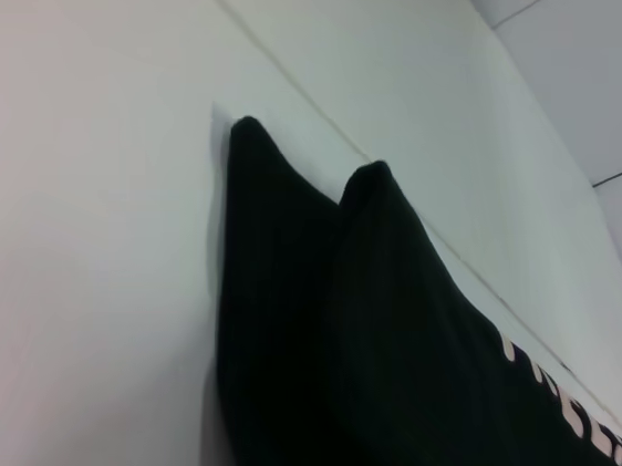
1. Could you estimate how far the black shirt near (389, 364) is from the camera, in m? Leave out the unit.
0.280
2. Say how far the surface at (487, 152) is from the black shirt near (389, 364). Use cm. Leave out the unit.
40.0
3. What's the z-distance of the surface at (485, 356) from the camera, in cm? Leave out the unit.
36.6
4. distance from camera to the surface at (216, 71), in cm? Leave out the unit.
28.4
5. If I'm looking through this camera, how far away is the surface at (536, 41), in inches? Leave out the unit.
38.1
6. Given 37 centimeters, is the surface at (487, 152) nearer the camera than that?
No.
